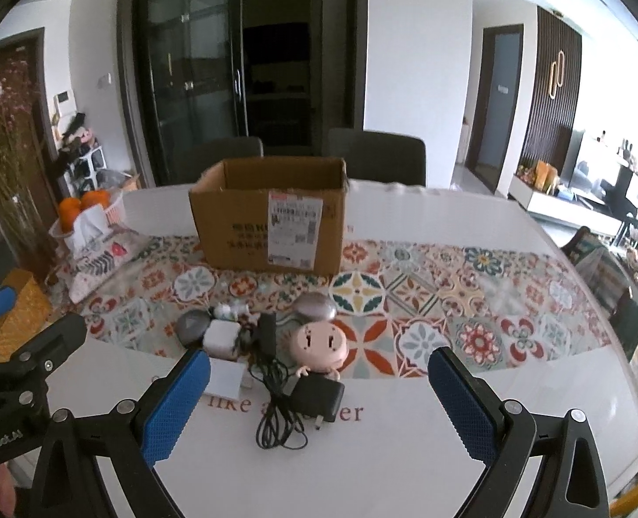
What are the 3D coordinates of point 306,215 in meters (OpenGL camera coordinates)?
(-0.018, 0.061, -0.375)

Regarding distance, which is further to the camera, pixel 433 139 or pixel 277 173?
pixel 433 139

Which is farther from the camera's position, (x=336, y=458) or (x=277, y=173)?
(x=277, y=173)

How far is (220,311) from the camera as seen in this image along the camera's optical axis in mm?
354

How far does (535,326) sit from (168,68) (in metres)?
2.105

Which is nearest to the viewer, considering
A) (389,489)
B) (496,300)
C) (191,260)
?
(389,489)

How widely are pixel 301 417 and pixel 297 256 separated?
0.240 m

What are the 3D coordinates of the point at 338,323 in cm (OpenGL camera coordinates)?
(2.7, -8.9, -37.0)

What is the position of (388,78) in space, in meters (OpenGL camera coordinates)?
(0.373, 0.989, -1.201)

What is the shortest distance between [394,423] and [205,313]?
283 millimetres

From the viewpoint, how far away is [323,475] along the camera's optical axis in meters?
0.211

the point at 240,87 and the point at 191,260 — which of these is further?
the point at 240,87

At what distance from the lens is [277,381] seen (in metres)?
0.286

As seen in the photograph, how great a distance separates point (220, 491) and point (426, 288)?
0.414 m

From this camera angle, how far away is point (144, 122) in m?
1.425

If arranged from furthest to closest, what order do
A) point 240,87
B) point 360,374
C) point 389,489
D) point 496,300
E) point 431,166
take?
point 431,166 → point 240,87 → point 496,300 → point 360,374 → point 389,489

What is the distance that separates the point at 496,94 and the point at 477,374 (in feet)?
12.750

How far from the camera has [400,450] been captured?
0.752 feet

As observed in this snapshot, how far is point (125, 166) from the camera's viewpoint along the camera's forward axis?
1544 millimetres

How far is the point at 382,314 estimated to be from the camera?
383 millimetres

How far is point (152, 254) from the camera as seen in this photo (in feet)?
1.627

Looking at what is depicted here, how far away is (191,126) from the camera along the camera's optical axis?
4.959 ft

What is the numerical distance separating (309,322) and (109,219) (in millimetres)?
587
